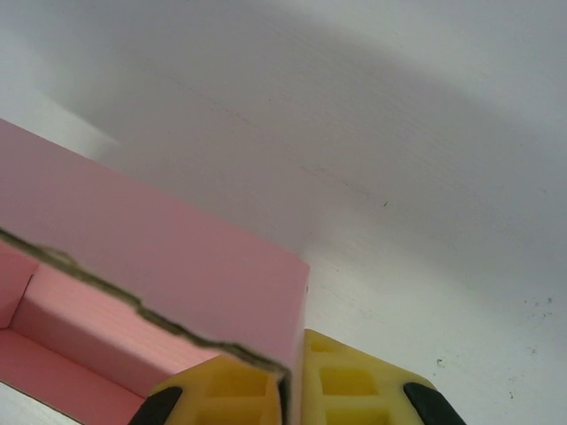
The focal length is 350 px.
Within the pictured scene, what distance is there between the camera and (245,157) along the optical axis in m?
0.210

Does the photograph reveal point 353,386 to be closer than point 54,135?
Yes

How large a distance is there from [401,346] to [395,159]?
0.354 feet

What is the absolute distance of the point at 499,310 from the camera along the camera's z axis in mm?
194

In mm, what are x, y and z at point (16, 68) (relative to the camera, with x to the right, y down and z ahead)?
(-175, -93, 223)

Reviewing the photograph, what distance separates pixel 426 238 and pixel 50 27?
275 mm

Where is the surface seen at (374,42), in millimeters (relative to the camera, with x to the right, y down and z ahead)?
(56, -106, 215)

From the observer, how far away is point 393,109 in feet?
0.688

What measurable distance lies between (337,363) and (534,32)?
0.245 meters

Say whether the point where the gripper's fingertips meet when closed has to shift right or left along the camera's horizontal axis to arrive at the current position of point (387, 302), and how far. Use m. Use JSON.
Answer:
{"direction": "right", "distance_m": 0.058}

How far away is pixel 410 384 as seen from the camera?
0.209ft

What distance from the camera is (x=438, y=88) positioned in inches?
8.26

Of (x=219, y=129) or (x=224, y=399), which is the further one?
(x=219, y=129)

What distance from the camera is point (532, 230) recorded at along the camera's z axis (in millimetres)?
198

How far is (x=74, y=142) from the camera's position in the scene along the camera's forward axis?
21.6cm

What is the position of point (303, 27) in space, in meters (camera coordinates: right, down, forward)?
(0.011, -0.117, 0.218)

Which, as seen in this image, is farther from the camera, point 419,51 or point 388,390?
point 419,51

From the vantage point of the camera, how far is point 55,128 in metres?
0.217

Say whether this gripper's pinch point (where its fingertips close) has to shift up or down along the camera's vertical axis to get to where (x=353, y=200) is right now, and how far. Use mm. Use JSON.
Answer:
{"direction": "up", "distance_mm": 42}

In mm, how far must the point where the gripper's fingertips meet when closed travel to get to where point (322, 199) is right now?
122

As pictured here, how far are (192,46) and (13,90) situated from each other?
120 millimetres

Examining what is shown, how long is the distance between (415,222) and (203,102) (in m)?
0.148

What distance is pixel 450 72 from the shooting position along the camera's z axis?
0.691 feet

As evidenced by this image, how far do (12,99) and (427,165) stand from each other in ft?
0.867

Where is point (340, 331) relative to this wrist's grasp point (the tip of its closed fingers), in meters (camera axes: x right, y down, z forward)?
(0.031, 0.033, 0.103)
